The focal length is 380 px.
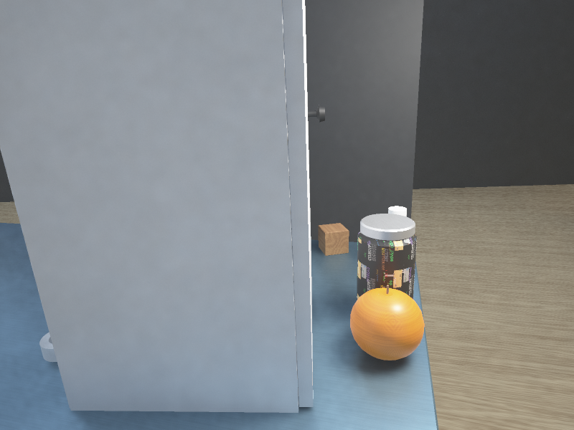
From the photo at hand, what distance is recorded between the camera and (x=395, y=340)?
410 mm

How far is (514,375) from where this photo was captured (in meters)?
1.418

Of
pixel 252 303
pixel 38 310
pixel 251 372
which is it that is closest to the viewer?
pixel 252 303

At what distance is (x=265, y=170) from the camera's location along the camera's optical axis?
0.307m

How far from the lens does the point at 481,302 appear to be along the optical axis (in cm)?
190.7

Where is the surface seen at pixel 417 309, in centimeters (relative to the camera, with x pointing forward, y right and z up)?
(43.1, 14.7, -10.7)

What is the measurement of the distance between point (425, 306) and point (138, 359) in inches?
69.22

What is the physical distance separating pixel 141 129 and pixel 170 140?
0.078 ft

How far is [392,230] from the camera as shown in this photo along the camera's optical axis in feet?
1.524

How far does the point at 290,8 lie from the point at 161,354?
0.320 metres

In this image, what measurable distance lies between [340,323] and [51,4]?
17.95 inches

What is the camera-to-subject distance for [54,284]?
350 mm

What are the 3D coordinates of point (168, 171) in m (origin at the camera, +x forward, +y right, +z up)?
(0.312, -0.096, 0.035)

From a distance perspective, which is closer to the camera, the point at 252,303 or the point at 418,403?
the point at 252,303

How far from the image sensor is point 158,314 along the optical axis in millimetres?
354

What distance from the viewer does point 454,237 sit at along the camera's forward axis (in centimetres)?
272.9

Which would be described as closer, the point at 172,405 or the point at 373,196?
the point at 172,405

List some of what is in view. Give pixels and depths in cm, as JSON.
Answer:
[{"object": "cube", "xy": [333, 239], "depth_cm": 72.9}, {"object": "jar", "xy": [386, 254], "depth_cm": 47.0}]
